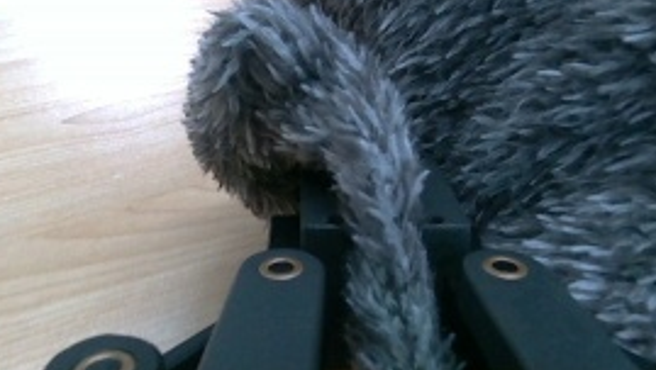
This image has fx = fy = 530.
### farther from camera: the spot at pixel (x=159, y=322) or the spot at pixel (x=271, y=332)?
spot at pixel (x=159, y=322)

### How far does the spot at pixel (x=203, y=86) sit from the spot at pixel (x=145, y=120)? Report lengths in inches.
5.6

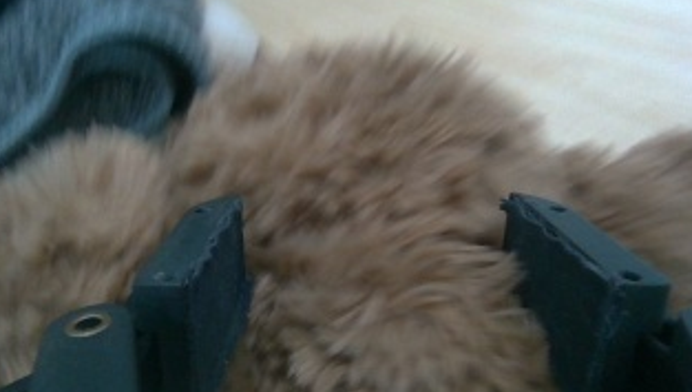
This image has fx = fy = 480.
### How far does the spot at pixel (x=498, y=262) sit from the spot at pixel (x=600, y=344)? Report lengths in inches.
1.0

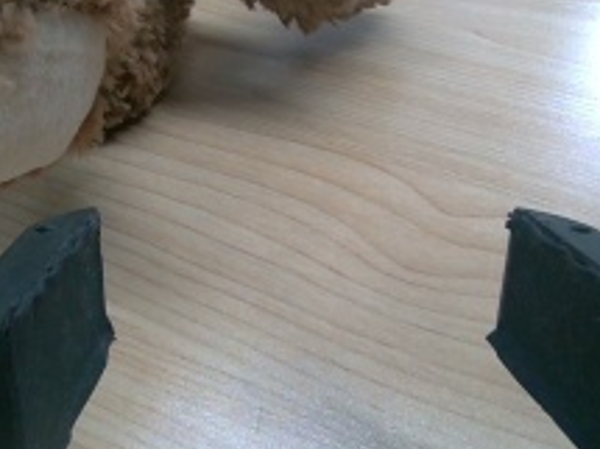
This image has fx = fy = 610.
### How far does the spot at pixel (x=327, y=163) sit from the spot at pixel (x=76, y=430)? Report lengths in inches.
4.2

